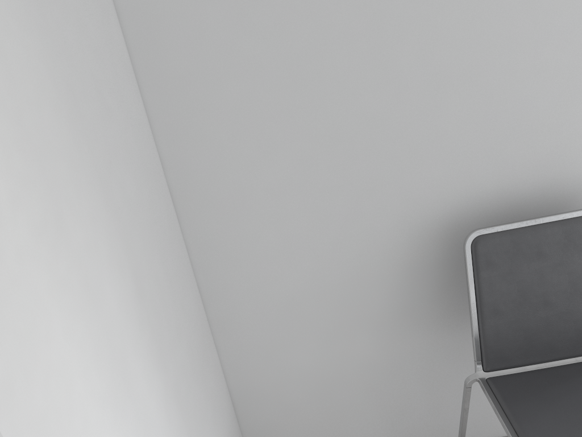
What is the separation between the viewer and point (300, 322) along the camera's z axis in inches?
56.6

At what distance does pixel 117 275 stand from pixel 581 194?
1.17m

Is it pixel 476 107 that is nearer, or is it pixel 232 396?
pixel 476 107

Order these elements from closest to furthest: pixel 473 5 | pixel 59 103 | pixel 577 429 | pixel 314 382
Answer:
pixel 59 103 → pixel 577 429 → pixel 473 5 → pixel 314 382

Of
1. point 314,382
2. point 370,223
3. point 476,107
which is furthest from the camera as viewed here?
point 314,382

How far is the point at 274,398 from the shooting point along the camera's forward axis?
1.53 m

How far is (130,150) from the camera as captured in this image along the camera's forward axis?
1043 mm

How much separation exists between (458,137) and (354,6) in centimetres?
41

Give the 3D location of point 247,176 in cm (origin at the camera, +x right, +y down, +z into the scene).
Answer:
(-11, -10, 128)

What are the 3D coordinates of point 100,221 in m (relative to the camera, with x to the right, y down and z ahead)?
(-0.31, 0.01, 0.83)

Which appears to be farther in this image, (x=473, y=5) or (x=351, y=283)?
(x=351, y=283)

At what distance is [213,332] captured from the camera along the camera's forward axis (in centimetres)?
144

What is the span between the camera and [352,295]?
55.5 inches

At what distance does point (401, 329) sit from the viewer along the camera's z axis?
1.46 m

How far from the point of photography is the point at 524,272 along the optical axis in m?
1.24

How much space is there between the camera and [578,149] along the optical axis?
1.28 m

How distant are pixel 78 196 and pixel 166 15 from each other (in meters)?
0.56

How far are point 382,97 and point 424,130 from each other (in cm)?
14

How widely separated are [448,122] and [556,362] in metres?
0.66

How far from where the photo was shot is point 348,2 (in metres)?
1.14

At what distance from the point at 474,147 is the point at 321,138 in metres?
0.39

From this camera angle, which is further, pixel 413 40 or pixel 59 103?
pixel 413 40

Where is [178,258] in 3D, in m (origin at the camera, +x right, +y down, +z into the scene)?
(-0.28, 0.10, 1.24)
